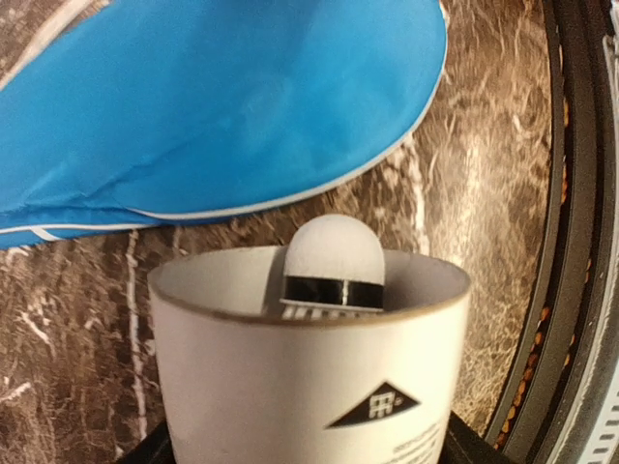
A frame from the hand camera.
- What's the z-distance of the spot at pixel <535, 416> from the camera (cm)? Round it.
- About 14 cm.
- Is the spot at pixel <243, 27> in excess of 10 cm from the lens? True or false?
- True.
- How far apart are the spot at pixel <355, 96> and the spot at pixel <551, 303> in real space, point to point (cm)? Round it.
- About 16 cm.
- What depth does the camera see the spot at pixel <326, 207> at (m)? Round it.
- About 0.17 m.
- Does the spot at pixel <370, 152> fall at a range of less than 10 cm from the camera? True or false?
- False.
